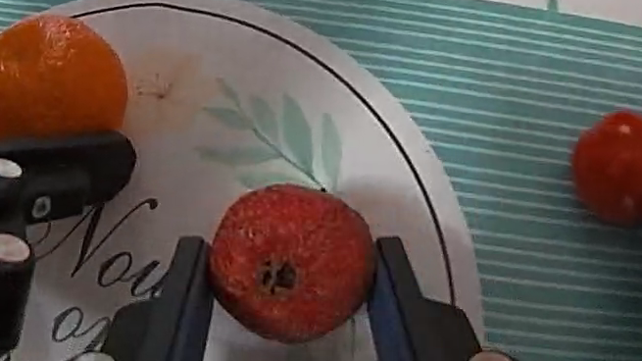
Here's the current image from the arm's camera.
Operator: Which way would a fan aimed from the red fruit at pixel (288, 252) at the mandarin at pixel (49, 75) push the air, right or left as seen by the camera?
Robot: left
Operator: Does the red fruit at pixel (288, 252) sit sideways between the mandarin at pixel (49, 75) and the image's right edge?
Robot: yes
